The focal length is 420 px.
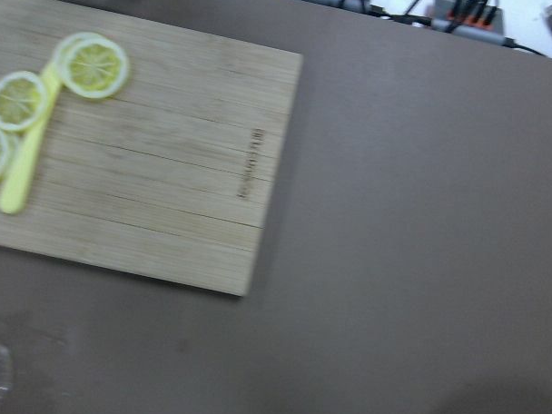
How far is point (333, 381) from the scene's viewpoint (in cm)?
38.8

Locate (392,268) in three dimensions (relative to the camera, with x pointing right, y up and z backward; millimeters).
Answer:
(113, -59, -405)

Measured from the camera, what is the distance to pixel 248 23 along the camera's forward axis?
0.430m

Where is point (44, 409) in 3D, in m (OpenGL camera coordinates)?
(-0.207, -0.181, -0.375)

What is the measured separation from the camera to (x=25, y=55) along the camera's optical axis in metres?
0.401

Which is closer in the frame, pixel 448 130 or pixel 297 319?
pixel 297 319

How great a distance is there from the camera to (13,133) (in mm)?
385

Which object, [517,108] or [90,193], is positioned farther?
[517,108]

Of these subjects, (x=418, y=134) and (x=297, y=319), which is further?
(x=418, y=134)

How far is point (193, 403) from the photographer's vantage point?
381 mm

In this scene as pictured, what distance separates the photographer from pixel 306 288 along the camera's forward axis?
399 mm

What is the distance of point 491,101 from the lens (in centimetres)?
43.1

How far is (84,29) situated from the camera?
0.406 m

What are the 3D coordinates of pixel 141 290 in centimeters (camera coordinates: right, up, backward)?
(-12.6, -7.8, -39.3)

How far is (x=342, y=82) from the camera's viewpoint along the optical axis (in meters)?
0.427

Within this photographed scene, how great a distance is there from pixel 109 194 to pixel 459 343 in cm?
35.7

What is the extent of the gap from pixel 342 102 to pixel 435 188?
127 millimetres

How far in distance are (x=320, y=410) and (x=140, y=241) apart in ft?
0.743

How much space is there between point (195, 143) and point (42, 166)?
0.141 metres

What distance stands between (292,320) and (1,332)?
0.871 feet

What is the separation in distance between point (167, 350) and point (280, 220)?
160 mm
